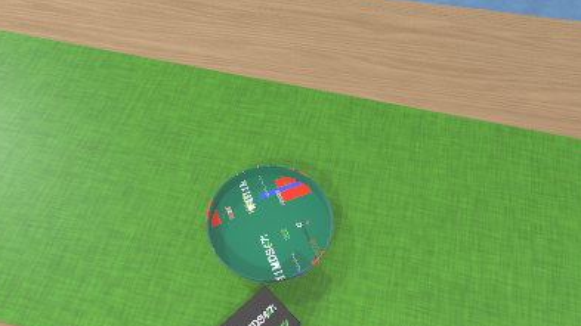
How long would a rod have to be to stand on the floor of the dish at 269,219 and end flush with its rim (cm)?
1.3
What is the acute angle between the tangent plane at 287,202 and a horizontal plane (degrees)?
0
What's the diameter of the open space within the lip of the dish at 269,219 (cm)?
10.4
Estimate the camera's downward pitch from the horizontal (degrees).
58
